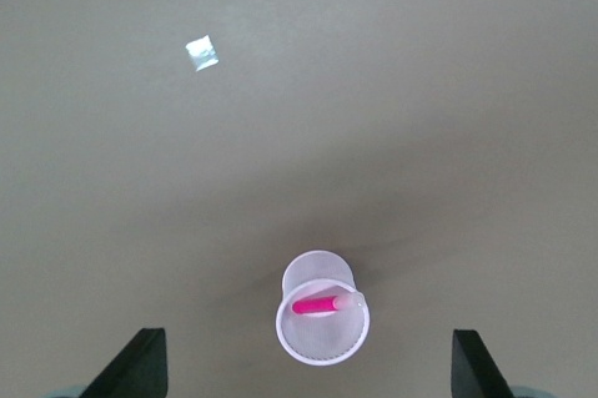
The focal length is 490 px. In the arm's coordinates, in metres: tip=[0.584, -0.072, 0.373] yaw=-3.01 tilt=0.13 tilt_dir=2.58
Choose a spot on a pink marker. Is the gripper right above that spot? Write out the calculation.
Pink marker: pixel (351, 300)
Where the gripper would land: (299, 156)
Offset right in the image ≈ 0.044 m
Offset up in the image ≈ -0.124 m
Image right, in the arm's axes = (cos(yaw), sin(yaw)) = (cos(-3.01), sin(-3.01)) = (-0.991, -0.131)
Image up, in the arm's axes = (-sin(yaw), cos(yaw)) = (0.131, -0.991)
Move = offset right × image right + offset up × image up = 0.044 × (-0.991, -0.131) + (-0.124) × (0.131, -0.991) = (-0.060, 0.117) m
Target = tip + move = (0.584, -0.072) + (-0.060, 0.117) = (0.524, 0.045) m
Length of the move = √((-0.060)² + 0.117²) = 0.131 m
Lined up (within 0.02 m)? 0.131 ≥ 0.02, so no
